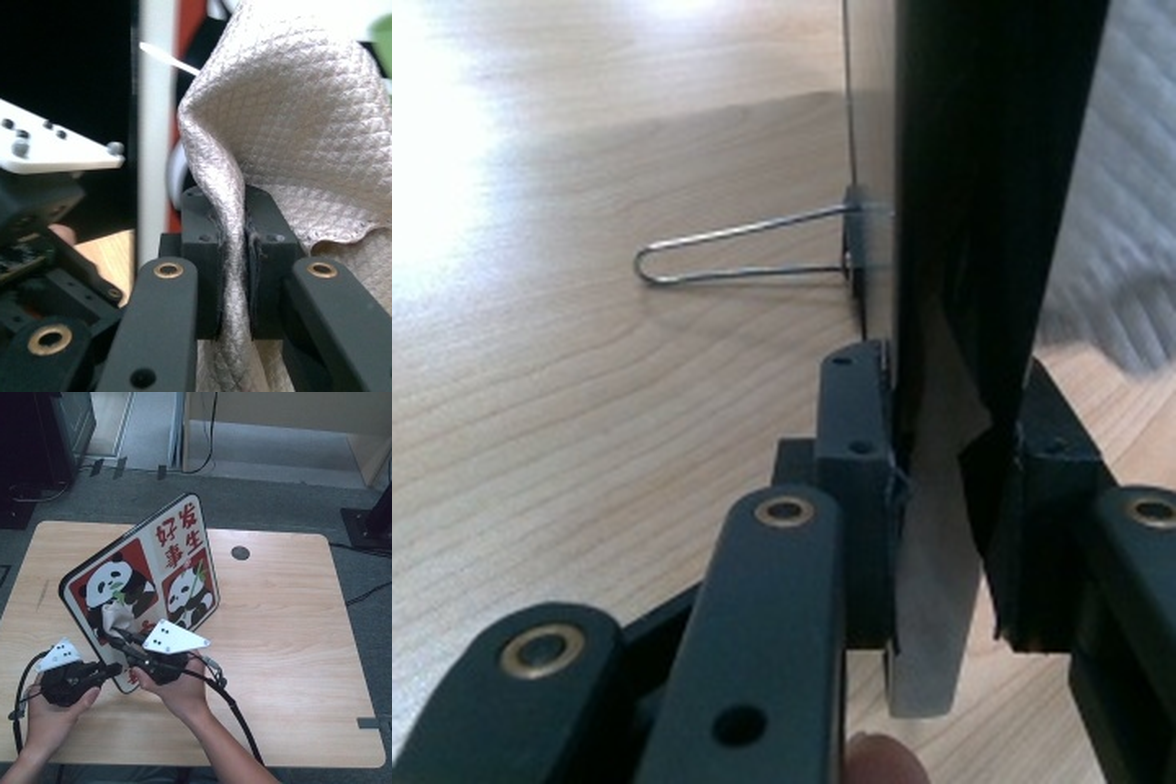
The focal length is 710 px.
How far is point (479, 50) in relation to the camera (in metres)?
0.295

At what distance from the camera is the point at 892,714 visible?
0.143m

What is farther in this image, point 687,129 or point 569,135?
point 687,129

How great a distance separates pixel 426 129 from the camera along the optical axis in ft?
0.837

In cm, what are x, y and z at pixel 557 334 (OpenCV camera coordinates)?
(-6.4, -1.6, 20.9)

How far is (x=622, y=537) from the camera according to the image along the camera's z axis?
0.567ft

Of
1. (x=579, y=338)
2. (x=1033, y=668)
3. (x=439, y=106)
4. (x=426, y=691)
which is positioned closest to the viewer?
(x=426, y=691)

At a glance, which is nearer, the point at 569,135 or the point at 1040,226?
the point at 1040,226

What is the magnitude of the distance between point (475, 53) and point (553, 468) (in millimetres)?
200

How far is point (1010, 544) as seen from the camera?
3.22 inches

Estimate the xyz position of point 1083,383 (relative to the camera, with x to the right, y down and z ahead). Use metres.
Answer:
(0.107, -0.003, 0.244)

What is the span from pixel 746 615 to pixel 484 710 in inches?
0.81

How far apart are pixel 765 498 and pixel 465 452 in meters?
0.126

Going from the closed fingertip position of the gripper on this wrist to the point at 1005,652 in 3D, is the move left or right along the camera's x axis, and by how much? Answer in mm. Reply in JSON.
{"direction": "right", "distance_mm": 34}

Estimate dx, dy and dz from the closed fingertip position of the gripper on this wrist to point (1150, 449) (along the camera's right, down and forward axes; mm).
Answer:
(105, 18, 121)

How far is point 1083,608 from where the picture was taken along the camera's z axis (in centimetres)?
7.6

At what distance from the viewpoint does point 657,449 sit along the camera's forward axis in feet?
0.626

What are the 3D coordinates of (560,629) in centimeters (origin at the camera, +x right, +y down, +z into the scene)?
(-1.9, 2.1, 6.4)

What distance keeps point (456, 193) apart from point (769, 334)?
11.0 centimetres

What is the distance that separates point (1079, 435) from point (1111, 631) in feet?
0.075

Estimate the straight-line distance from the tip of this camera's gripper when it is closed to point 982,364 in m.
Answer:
0.039

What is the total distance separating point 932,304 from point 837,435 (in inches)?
0.87

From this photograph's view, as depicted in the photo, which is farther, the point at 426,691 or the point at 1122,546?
the point at 426,691

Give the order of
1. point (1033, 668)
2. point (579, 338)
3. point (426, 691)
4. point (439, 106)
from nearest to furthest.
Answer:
point (426, 691) < point (1033, 668) < point (579, 338) < point (439, 106)

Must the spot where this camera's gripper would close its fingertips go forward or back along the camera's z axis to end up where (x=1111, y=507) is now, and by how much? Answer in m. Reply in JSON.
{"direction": "back", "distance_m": 0.038}

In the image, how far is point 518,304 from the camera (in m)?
0.213

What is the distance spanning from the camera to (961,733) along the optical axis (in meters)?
0.158
